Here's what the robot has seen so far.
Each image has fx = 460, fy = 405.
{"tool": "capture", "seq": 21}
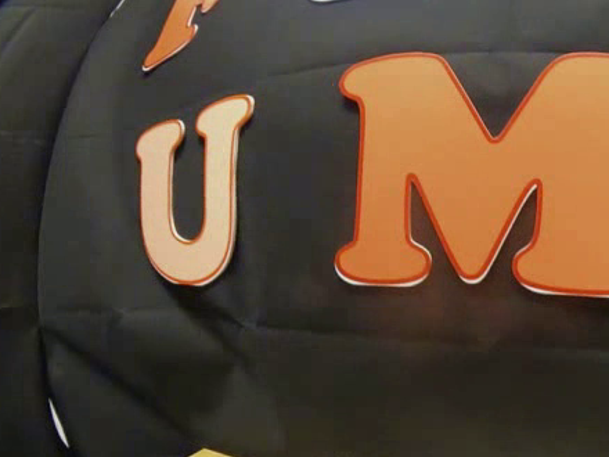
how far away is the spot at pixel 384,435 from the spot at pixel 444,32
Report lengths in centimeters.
54.7

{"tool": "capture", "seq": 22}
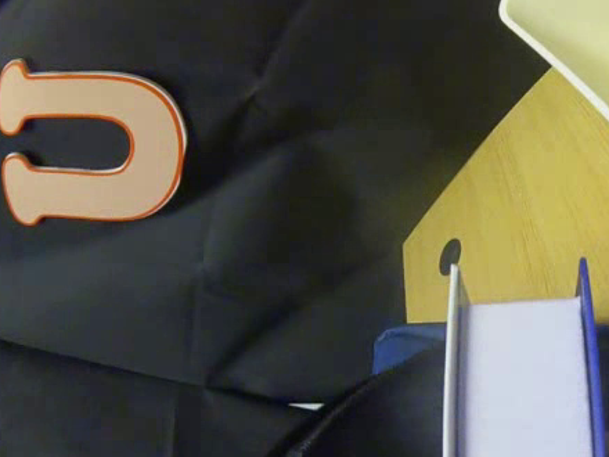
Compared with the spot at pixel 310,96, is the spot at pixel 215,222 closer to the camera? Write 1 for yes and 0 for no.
0

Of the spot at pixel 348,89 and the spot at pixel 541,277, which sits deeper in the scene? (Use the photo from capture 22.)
spot at pixel 348,89

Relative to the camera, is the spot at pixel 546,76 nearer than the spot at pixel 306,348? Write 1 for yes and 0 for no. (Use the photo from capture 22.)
1

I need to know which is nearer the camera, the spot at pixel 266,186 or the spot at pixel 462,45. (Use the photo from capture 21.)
spot at pixel 462,45

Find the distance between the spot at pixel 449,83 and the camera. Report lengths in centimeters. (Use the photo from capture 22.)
50.0

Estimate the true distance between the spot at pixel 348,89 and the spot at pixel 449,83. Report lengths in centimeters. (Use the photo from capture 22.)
11.6

